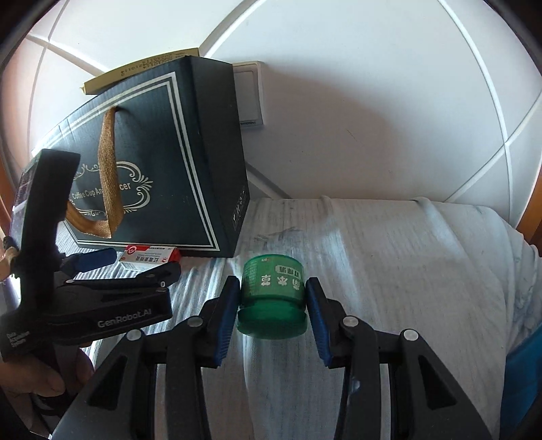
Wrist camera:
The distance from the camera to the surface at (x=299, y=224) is 9.2 inches.
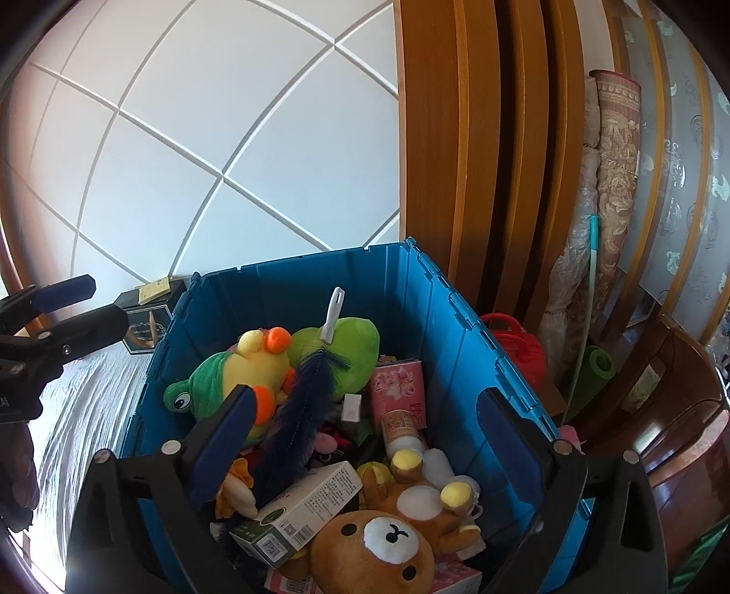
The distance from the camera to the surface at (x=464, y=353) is 12.6 inches.
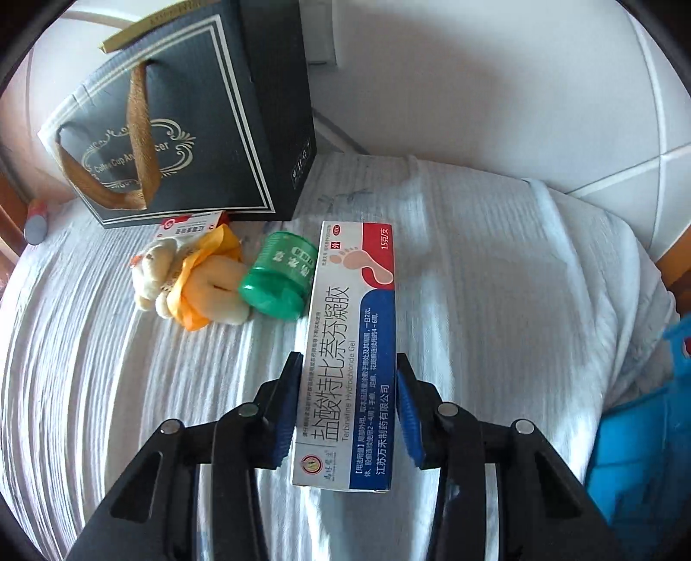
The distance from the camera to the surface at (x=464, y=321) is 6.5 inches.
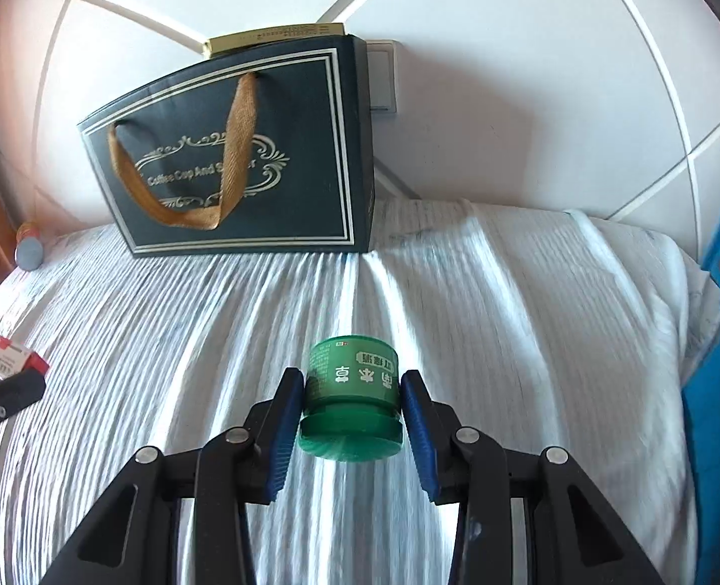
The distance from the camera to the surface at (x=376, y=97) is 10.7 inches.
